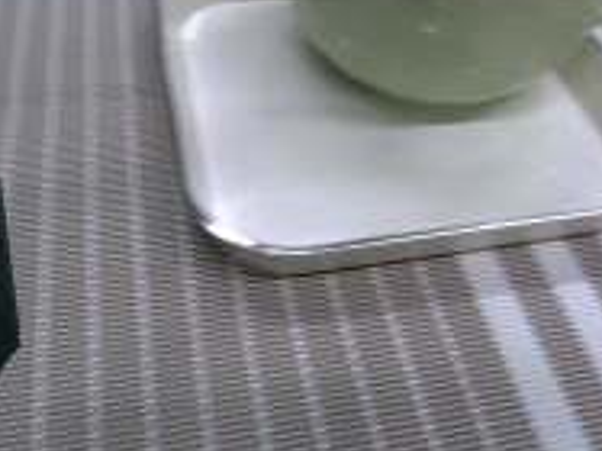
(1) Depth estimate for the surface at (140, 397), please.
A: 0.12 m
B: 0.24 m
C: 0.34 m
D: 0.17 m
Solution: D
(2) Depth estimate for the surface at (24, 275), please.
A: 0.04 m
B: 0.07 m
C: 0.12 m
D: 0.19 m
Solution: D
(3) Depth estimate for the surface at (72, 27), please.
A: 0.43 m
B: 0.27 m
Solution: B
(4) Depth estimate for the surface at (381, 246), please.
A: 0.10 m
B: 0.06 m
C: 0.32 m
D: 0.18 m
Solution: D
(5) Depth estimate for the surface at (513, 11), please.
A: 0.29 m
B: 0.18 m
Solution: B
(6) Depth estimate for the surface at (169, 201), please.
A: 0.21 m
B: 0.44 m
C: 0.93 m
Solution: A
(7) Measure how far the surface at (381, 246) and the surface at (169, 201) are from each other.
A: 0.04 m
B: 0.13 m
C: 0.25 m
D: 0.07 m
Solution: D
